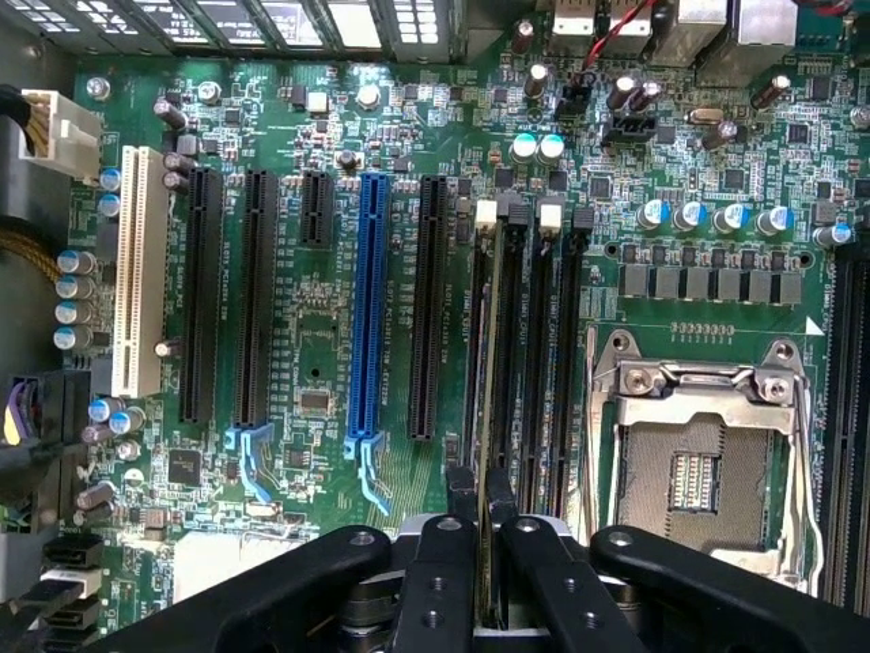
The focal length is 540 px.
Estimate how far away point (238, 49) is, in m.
0.188
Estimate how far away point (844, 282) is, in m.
0.178
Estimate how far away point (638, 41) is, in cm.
17.3
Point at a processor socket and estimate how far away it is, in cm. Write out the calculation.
Pixel: (700, 461)
Endpoints: (585, 455), (809, 466)
Apparent span = √((809 - 585)² + (466 - 455)²) = 224 px
Real span ≈ 7.6 cm
Distance = focal length × real span / apparent span = 540 × 7.6 / 224 = 18.3 cm
